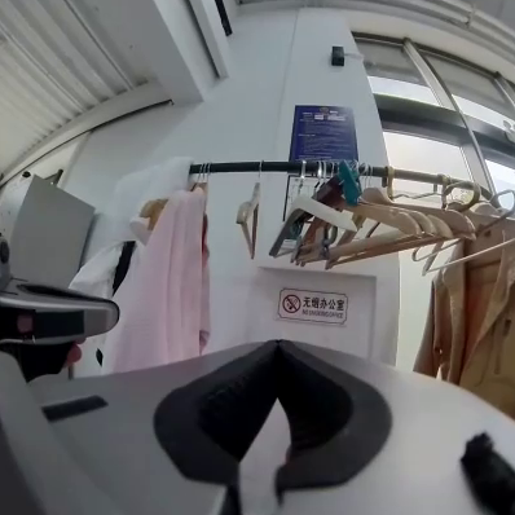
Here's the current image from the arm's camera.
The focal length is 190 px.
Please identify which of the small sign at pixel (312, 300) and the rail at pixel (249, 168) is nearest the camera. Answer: The rail is the nearer one.
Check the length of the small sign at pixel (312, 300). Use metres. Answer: I'd say 0.247 metres.
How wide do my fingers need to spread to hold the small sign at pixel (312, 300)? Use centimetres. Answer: Probably around 11.2 centimetres.
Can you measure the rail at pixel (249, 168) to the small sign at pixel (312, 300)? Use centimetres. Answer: Close to 48.9 centimetres.
